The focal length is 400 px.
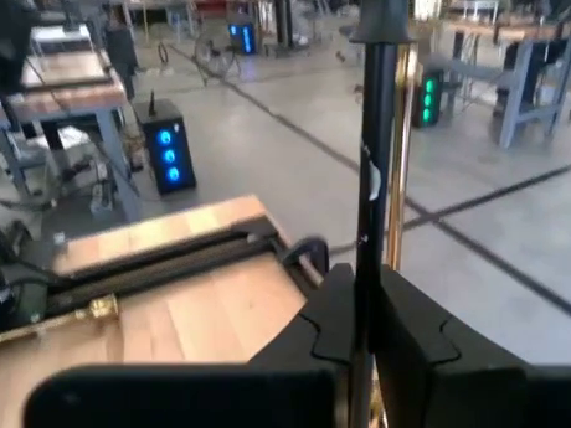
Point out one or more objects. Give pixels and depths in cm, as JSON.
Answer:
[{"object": "black candlestick", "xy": [375, 179], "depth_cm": 8.2}]

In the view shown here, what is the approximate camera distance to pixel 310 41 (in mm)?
6336

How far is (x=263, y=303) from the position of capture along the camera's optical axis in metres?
0.536

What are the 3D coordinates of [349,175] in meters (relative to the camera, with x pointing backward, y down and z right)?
(-2.685, -0.260, 0.436)

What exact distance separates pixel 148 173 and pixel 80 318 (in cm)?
252.2

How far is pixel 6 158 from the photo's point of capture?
8.555 feet

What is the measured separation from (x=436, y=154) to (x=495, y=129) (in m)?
0.796

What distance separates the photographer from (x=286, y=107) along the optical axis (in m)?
4.089

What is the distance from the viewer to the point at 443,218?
218.1 cm

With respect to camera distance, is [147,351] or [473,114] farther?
[473,114]

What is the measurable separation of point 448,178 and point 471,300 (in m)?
1.184

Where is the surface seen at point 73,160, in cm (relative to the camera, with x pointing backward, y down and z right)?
(-267.5, -33.7, -132.1)

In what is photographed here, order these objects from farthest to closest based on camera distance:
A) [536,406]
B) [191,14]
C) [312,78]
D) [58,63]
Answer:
[191,14]
[312,78]
[58,63]
[536,406]

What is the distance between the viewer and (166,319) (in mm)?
527

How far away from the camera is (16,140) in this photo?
9.889ft

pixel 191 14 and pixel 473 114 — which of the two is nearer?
pixel 473 114

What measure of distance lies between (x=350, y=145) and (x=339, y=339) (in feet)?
10.350

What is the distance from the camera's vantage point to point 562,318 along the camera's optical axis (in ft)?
4.866
